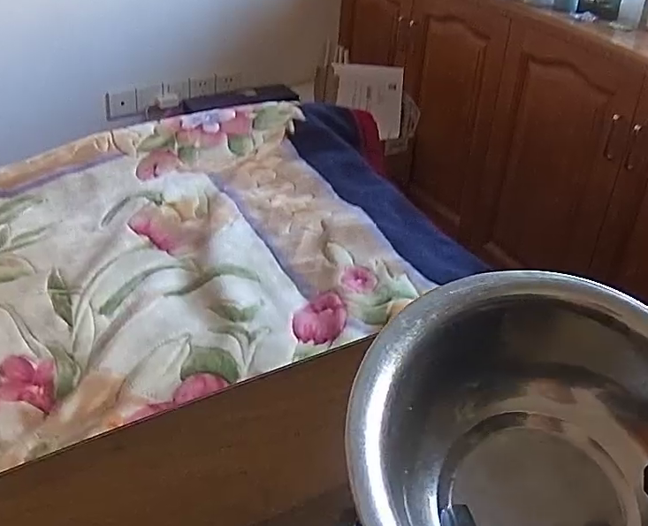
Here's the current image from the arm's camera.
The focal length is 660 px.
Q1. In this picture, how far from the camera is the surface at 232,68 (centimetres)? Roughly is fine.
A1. 199 centimetres

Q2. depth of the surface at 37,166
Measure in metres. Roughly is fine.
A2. 1.11 metres

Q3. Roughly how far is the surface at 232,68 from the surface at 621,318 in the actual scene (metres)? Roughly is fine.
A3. 1.94 metres

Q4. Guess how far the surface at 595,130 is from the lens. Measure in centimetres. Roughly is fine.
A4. 127 centimetres

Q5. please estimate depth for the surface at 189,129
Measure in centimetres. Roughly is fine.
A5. 120 centimetres

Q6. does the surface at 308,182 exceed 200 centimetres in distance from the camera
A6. no

